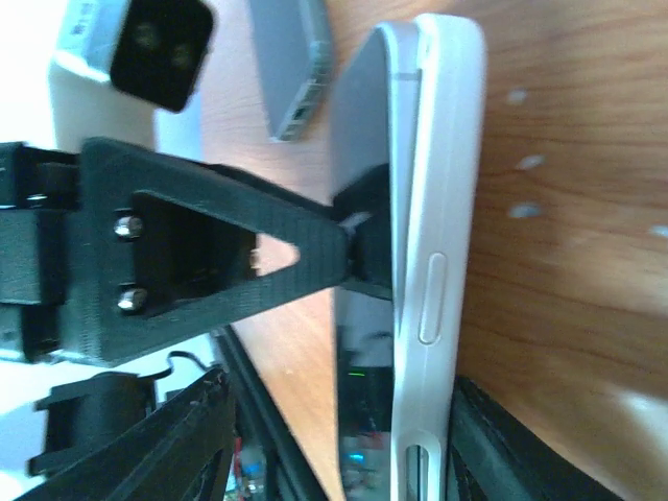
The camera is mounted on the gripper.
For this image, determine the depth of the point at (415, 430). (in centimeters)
8.3 centimeters
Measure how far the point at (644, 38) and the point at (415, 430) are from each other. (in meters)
0.084 meters
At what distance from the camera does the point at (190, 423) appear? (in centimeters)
7.0 centimeters
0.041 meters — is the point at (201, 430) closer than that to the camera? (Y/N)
N
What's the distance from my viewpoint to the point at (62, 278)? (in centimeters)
11.4 centimeters
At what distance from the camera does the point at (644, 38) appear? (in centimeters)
7.2 centimeters
